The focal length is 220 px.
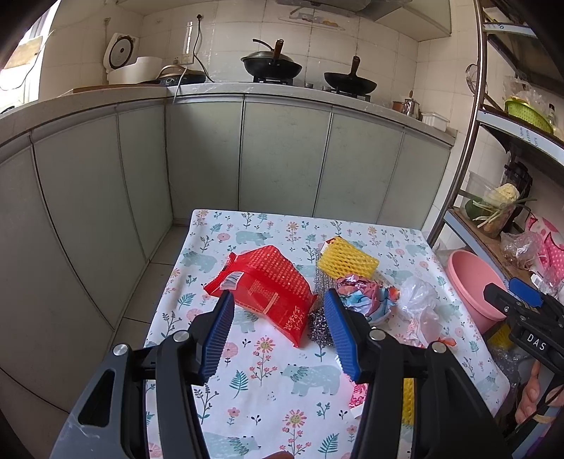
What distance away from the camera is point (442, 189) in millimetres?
1028

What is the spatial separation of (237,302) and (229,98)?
0.895 metres

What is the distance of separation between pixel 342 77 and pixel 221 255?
1.123m

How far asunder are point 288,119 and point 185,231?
797 mm

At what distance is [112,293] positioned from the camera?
1.907ft

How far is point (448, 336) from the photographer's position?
241mm

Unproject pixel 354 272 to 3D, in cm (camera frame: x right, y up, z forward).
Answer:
(10.3, -4.5, 29.0)

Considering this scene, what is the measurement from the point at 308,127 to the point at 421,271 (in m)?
0.787

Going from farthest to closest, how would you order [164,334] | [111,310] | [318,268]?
[111,310]
[318,268]
[164,334]

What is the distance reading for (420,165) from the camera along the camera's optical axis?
977mm

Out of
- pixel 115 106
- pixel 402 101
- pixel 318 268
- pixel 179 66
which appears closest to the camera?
pixel 318 268

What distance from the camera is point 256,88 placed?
2.493 feet

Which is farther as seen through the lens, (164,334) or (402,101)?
(402,101)

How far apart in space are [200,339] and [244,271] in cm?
15.8

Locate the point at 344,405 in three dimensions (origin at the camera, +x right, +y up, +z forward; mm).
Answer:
(67, -172, 172)

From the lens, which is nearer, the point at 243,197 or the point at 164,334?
the point at 164,334

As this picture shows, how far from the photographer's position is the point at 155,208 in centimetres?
90.3

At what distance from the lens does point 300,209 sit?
44.97 inches

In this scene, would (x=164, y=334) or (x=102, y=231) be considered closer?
(x=164, y=334)

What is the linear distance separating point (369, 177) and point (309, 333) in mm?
1001

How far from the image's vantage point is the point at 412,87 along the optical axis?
3.743ft

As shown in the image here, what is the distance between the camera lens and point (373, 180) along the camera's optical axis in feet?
3.433

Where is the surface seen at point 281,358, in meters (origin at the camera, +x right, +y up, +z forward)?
(0.001, -0.131, 0.217)
